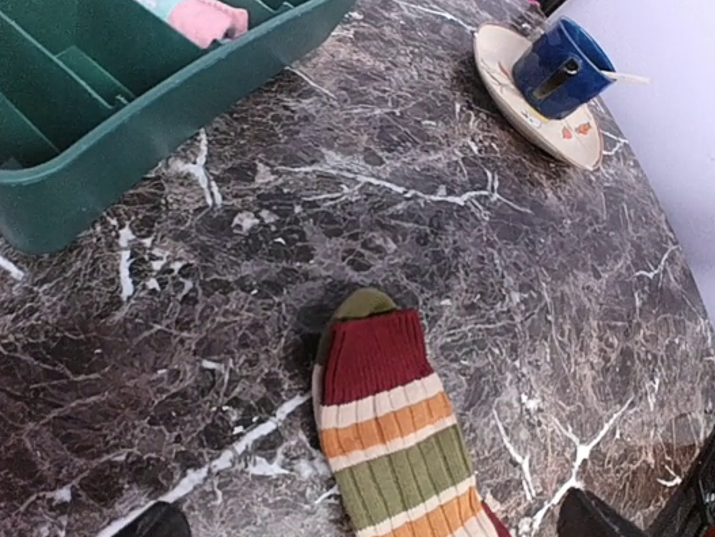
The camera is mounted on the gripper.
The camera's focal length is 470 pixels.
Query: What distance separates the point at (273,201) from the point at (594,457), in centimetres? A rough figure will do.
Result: 30 cm
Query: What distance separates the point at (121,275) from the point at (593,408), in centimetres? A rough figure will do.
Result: 35 cm
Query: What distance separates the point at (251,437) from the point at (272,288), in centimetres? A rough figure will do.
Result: 8 cm
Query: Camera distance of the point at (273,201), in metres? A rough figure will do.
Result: 0.27 m
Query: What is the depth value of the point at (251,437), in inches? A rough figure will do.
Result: 8 in
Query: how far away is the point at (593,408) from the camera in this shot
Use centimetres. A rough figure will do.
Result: 33 cm
